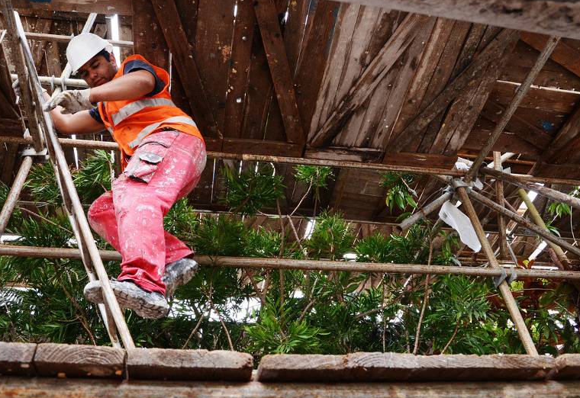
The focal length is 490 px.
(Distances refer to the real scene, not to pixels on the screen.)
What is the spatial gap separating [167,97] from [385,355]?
239 centimetres

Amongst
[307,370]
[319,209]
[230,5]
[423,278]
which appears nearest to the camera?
[307,370]

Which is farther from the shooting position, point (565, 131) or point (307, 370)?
point (565, 131)

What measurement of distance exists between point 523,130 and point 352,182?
1767mm

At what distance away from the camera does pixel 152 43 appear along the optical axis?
11.8 ft

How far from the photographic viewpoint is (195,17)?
3.58 meters

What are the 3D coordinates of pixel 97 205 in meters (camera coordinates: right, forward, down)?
(-1.20, 3.01, 0.04)

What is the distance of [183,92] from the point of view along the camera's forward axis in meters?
3.96

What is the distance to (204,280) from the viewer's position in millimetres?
3594

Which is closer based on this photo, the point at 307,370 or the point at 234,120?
the point at 307,370

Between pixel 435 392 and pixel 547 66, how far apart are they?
3864mm

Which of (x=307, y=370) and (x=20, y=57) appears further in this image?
(x=20, y=57)

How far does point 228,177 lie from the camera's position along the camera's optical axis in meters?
4.04

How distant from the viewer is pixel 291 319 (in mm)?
3958

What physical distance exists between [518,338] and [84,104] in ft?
12.5

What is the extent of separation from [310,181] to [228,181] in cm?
93

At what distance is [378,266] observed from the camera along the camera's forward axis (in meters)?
3.53

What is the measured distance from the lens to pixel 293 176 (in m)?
5.43

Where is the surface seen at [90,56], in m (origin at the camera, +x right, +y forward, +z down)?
(-1.30, 3.16, -0.93)

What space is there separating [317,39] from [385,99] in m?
0.78

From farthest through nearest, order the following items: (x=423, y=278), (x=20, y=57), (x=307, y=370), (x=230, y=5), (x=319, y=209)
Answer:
(x=319, y=209) > (x=423, y=278) > (x=230, y=5) > (x=20, y=57) > (x=307, y=370)

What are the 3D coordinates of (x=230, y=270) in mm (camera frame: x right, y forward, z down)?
(-460, 3733, 547)

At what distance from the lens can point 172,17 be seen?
11.4 ft
